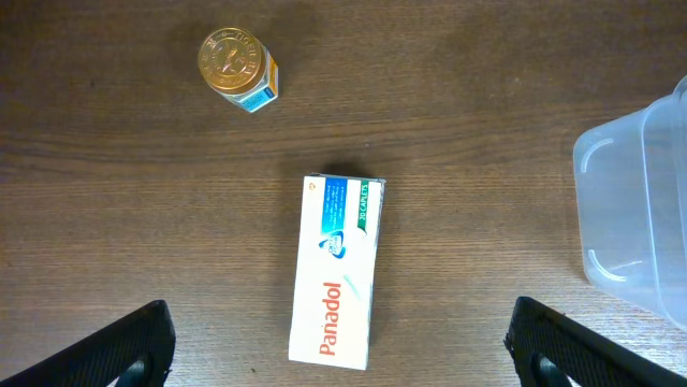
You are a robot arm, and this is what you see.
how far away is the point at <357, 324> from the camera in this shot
about 22.0 centimeters
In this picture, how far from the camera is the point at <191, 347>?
about 25.4 centimeters
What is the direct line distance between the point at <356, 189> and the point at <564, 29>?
about 19.3 centimeters
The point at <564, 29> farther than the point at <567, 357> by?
about 17.8 centimeters
